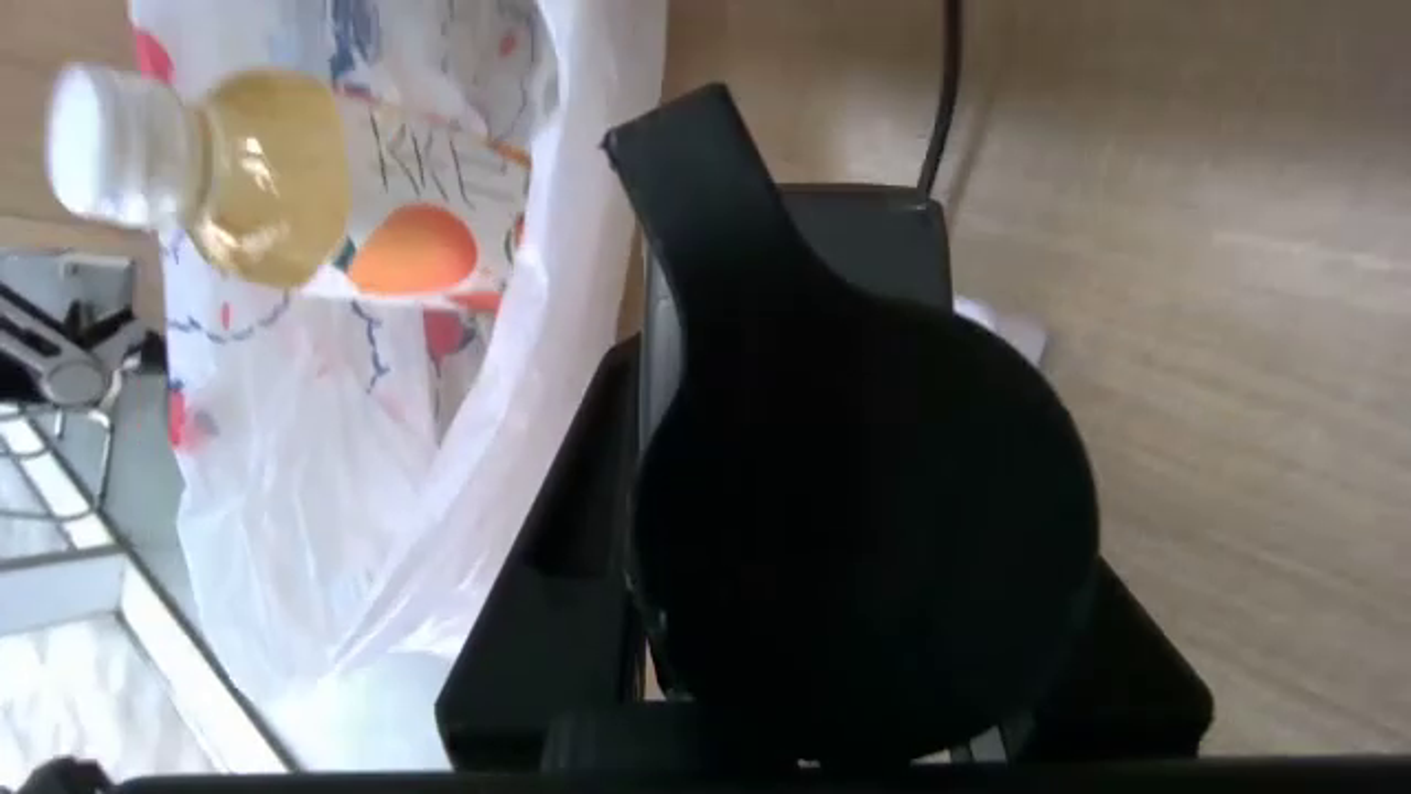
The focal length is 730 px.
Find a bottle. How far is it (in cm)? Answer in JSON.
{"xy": [336, 195], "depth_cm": 21.8}
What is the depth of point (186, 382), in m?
0.29
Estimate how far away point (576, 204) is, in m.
0.23
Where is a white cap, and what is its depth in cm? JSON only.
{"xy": [124, 135], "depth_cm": 18.6}
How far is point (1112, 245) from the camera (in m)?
0.21
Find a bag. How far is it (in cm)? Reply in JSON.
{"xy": [369, 417], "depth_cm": 33.3}
